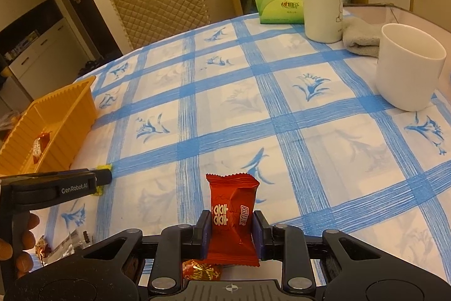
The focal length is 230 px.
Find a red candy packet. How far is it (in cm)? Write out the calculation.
Pixel: (232, 203)
Edges: (230, 264), (232, 174)
Size in the image = sqrt((232 - 230)^2 + (264 - 174)^2) = 90 px
Physical size: about 5.5 cm
Depth = focal length * physical size / size in the image = 230 * 5.5 / 90 = 14.1 cm
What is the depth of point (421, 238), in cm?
14.2
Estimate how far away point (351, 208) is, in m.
0.179
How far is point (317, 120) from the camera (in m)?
0.242
